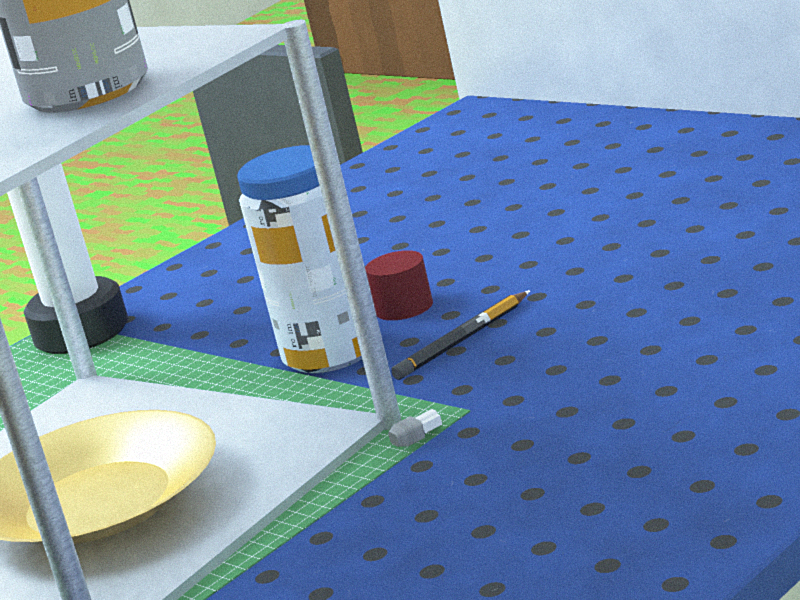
Input: How much distance separates the camera from the plug @ column 413, row 428 in centimeters? Answer in JSON.
Output: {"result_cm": 124}
Input: For this image, is the camera closer to the spot at column 6, row 227 or not, when compared with the cylinder @ column 399, row 285? Answer in JSON.
Output: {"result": false}
Input: what is distance of the pencil @ column 456, row 335 to the camera
Report lengths in centimeters. Answer in JSON.
Output: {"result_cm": 137}
Input: What's the distance between the plug @ column 413, row 428 and the cylinder @ column 399, row 285 in centimeters? Answer in JSON.
Output: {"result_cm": 21}
Input: Estimate the distance between the camera and the plate @ column 109, row 472. Report lengths in centimeters. Answer in JSON.
Output: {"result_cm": 128}
Input: How far into the scene is the spot at column 195, row 551, counting from the camera in centimeters? Answer in JSON.
Output: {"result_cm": 116}
Input: Am I right that the spot at column 45, row 43 is closer to the camera than the spot at column 166, row 312, or not? Answer in JSON.
Output: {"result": true}
